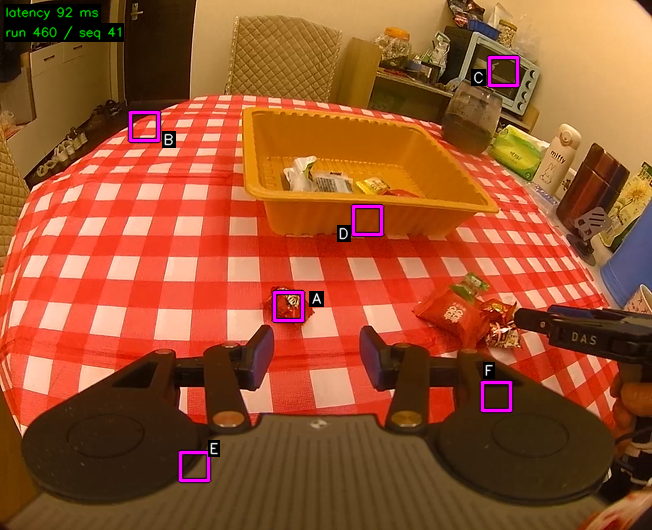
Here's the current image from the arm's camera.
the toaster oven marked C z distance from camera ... 1043mm.
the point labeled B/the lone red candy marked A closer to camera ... The lone red candy marked A.
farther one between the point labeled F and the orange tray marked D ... The orange tray marked D.
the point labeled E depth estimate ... 43mm.
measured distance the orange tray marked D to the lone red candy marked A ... 126mm.
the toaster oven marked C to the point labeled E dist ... 1635mm.
